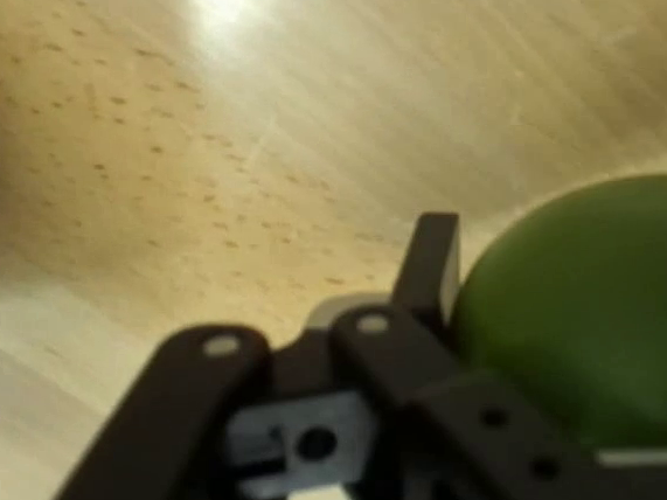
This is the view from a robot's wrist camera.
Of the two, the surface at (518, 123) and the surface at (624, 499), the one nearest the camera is the surface at (624, 499).
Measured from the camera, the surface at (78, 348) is 27 cm away.
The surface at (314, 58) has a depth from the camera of 18 cm.
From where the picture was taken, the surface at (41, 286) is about 25 cm away.
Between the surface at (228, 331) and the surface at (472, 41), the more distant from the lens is the surface at (472, 41).
